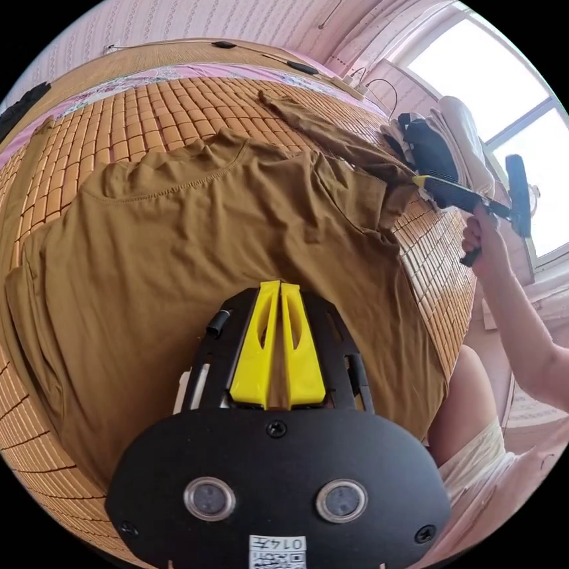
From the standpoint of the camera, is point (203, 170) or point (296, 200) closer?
point (203, 170)

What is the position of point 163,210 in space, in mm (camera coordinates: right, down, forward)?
(-126, -77, 160)

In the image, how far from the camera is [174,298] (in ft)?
0.485

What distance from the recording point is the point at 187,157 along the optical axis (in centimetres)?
18.6

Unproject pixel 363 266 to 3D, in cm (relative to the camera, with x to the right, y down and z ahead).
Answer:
(10.9, -2.4, 24.5)

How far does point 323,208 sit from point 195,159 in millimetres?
187

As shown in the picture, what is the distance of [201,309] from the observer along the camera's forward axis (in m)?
0.156

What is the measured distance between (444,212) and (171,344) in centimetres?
87.9

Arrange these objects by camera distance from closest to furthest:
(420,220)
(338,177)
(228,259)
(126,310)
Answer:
(126,310)
(228,259)
(338,177)
(420,220)

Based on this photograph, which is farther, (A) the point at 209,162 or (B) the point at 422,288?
(B) the point at 422,288

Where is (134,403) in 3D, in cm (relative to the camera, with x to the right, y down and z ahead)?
(-12.8, 10.1, 10.8)

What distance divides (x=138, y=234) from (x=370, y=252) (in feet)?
0.960

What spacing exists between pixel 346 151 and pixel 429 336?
39.7 centimetres

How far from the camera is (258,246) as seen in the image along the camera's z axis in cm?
19.6

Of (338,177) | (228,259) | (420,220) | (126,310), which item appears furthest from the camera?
(420,220)

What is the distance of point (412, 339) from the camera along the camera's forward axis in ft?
0.831

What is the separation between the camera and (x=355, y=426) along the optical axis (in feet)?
0.151

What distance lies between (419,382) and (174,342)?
14.09 inches

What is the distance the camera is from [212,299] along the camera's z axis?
16.3cm

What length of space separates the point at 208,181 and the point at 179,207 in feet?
0.166

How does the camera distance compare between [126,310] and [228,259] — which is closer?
[126,310]

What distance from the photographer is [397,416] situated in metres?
0.209

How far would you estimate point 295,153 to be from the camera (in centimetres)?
26.3
